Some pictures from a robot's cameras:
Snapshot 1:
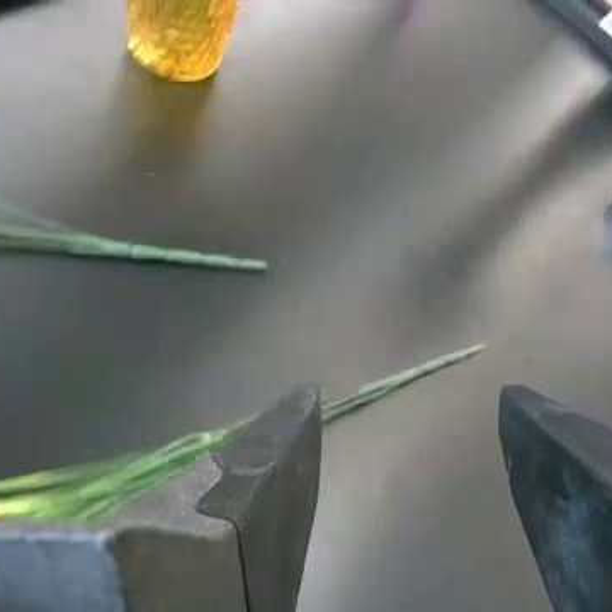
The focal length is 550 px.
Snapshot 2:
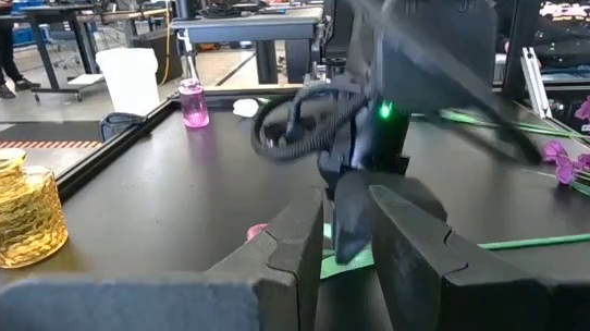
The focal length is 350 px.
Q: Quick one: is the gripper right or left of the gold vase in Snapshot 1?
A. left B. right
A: B.
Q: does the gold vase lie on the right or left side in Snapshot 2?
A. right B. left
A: B.
